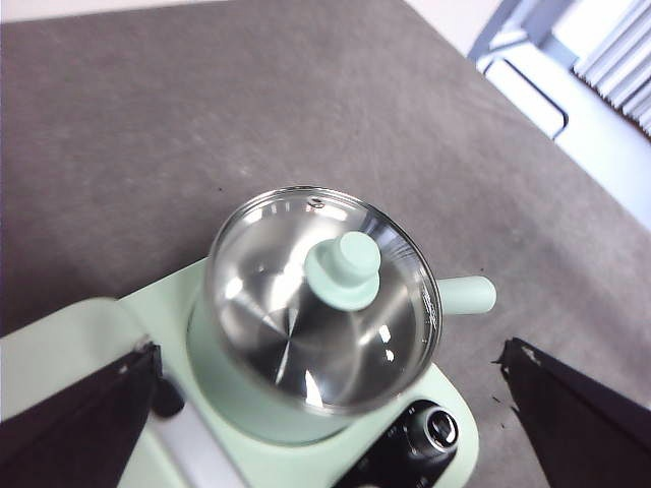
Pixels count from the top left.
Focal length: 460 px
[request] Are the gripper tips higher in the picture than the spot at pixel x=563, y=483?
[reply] yes
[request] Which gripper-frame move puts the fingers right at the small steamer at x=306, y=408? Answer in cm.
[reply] 1.5 cm left, 9.9 cm down and 9.8 cm forward
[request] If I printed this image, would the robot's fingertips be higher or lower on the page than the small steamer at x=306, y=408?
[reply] higher
